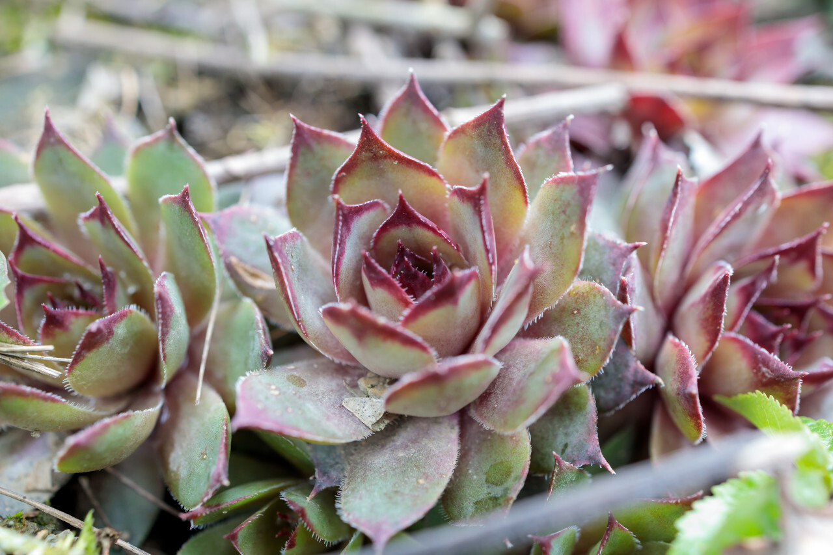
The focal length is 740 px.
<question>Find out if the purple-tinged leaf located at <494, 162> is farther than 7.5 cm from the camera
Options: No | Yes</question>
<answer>Yes</answer>
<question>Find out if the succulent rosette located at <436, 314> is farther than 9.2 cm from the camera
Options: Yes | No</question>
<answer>Yes</answer>
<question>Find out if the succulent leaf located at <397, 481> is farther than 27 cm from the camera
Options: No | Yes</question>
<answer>No</answer>
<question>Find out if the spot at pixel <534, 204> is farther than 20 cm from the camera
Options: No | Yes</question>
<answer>No</answer>
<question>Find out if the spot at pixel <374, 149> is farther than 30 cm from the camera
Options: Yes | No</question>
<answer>No</answer>
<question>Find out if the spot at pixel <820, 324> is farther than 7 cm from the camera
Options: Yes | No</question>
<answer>Yes</answer>
